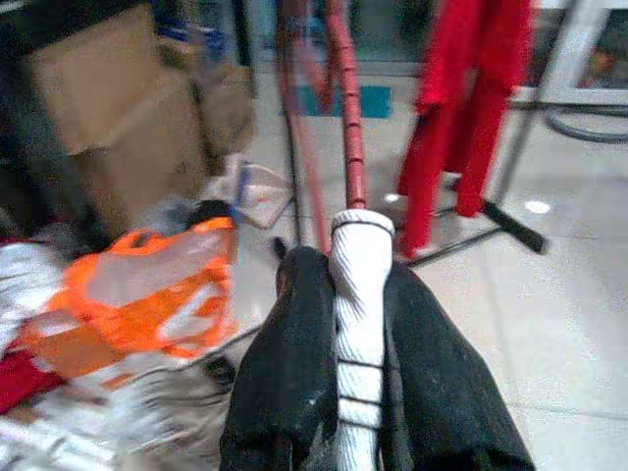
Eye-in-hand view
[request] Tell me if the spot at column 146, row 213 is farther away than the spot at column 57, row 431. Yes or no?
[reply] Yes.
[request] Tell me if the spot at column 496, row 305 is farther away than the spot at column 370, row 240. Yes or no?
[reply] Yes.
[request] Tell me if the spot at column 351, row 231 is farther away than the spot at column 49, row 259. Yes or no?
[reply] No.
